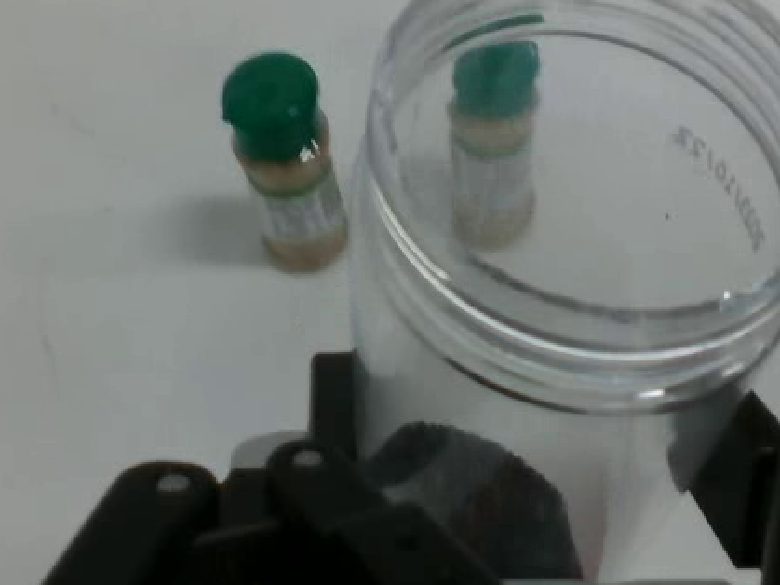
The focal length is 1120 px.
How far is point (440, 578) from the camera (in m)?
0.110
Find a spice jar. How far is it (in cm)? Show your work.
Position in the image: (274, 116)
Opposite edges: (245, 172), (328, 153)
Span in pixels = √((328 - 245)² + (172 - 153)²) = 85 px
True span ≈ 3.3 cm
Distance from the camera = focal length · true span / span in pixels = 1120 · 3.3 / 85 = 43.5 cm
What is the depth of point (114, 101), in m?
0.549
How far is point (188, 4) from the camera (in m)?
0.578
